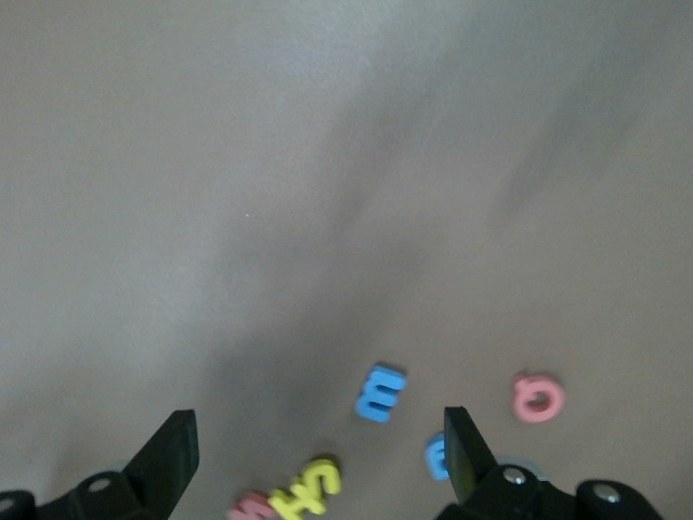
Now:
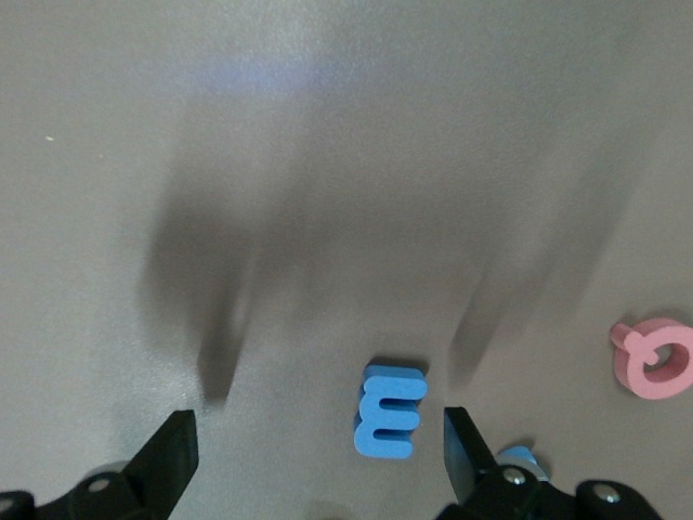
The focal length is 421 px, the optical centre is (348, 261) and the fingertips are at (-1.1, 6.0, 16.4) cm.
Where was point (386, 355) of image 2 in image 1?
[385, 362]
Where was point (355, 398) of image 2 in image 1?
[362, 381]
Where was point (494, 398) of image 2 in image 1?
[441, 401]
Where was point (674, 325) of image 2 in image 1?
[547, 380]
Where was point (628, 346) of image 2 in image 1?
[519, 387]
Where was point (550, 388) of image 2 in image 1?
[472, 402]
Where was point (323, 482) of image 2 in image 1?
[331, 427]
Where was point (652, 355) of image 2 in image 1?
[532, 395]
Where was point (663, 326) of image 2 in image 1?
[541, 380]
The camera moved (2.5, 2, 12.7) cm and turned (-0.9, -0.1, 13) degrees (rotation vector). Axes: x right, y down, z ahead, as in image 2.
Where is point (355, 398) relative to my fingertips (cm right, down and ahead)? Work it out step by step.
In image 1: (362, 381)
Lens distortion: small
Without the rotation = (362, 381) rotated by (0.9, 0.1, -13) degrees = (388, 368)
Shift in x = 388 - 355 = 33 px
Pixels from centre = 388 - 348 = 40 px
Depth = (focal length * move right - pixels from centre * move ahead) / shift = (421 * 2.5 - 40 * 12.7) / 33 = (1052.5 - 508) / 33 = 544.5 / 33 = 16.5 cm
Right of the camera = (x - centre x) * depth / focal length = (355 - 348) * 16.5 / 421 = 0.3 cm
Down from the camera = (y - centre y) * depth / focal length = (398 - 261) * 16.5 / 421 = 5.4 cm
Offset = (right, down, depth) - fingertips = (0.3, 5.4, 16.5) - (-1.1, 6.0, 16.4) = (1.4, -0.6, 0.1) cm
Between the fingers? yes
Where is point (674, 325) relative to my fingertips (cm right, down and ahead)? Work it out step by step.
In image 1: (547, 380)
Lens distortion: small
Without the rotation = (547, 380) rotated by (0.9, 0.1, -13) degrees = (568, 325)
Shift in x = 568 - 674 = -106 px
Pixels from centre = 568 - 348 = 220 px
Depth = (focal length * move right - pixels from centre * move ahead) / shift = (421 * 2.5 - 220 * 12.7) / (-106) = (1052.5 - 2794) / (-106) = -1741.5 / (-106) = 16.4 cm
Right of the camera ≈ 12.9 cm
Down from the camera ≈ 2.5 cm
Offset = (right, down, depth) - fingertips = (12.9, 2.5, 16.4) - (-1.1, 6.0, 16.4) = (14.0, -3.5, 0.0) cm
Between the fingers? no
